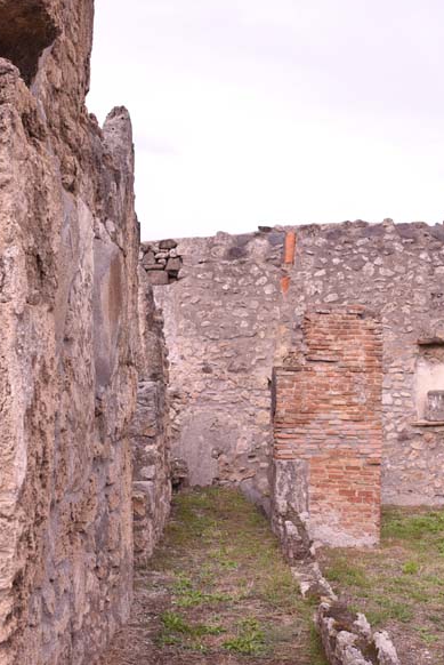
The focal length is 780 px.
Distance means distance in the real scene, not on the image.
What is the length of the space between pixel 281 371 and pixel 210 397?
3.81 meters

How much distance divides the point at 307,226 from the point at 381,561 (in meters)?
5.79

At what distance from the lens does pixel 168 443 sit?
32.5 ft

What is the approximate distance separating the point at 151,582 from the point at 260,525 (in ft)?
9.01

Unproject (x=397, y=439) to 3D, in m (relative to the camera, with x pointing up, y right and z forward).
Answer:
(-1.52, 2.51, 11.03)

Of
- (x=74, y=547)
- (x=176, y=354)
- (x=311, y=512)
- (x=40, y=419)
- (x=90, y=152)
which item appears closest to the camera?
(x=40, y=419)

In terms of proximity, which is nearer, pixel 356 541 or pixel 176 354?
pixel 356 541

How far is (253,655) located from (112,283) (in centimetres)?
217

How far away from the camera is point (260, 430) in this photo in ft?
37.5

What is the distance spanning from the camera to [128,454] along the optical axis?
4.83 meters

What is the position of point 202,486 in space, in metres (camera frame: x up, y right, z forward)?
(-2.29, -0.29, 11.45)

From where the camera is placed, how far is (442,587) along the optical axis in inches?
237

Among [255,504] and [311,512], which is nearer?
[311,512]

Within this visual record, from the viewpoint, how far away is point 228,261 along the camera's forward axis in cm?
1175

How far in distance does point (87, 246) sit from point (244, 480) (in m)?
8.20

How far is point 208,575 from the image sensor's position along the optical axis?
5.81 meters

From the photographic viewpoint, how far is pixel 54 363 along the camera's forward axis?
207cm

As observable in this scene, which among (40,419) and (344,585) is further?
(344,585)

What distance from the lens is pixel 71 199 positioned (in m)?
3.35

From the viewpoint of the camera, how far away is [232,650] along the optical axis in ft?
13.7

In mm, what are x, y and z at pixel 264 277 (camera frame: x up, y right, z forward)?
(790, 620, 11655)

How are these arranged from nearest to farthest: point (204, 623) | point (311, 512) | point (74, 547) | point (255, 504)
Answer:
point (74, 547) < point (204, 623) < point (311, 512) < point (255, 504)

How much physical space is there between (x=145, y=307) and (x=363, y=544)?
3.80 metres
